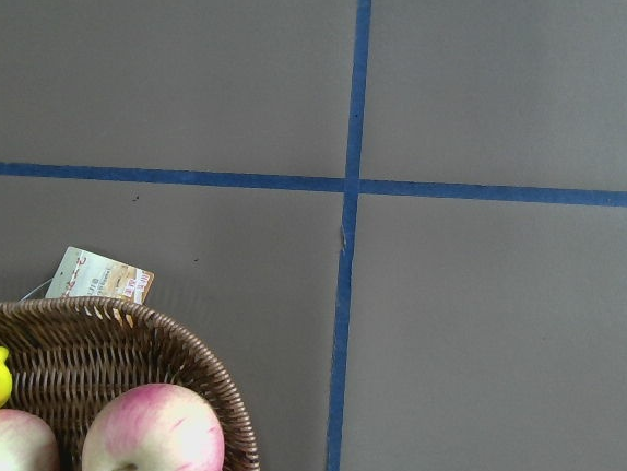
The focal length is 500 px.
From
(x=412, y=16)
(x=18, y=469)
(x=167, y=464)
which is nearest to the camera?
(x=167, y=464)

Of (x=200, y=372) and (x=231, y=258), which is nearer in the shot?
(x=200, y=372)

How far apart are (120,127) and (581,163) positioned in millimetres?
329

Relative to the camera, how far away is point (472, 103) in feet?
1.135

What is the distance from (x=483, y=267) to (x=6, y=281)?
35.2 cm

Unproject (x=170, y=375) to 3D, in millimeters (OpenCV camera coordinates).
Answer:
(-100, 99, 359)

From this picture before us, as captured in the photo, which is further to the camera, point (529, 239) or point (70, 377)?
point (70, 377)

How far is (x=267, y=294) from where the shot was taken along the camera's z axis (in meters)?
0.361

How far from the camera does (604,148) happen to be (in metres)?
0.333

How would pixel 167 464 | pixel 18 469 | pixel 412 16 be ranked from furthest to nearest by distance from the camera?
pixel 412 16 > pixel 18 469 > pixel 167 464

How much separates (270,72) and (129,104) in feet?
0.358

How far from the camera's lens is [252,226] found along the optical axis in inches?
14.33

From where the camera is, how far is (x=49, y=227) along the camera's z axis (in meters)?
0.385

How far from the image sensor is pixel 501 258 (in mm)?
340

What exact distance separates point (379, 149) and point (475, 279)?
111 mm

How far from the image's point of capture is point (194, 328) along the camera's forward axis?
1.201 feet

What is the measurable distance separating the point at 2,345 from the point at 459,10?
40.1 cm

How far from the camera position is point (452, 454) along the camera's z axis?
13.40 inches

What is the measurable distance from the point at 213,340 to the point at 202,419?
0.072 meters

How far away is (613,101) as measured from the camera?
33.3cm

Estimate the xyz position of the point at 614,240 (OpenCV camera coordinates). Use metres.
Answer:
(0.199, 0.004, 0.330)

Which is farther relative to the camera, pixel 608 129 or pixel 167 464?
pixel 608 129

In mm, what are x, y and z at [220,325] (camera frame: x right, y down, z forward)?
(-67, 64, 364)
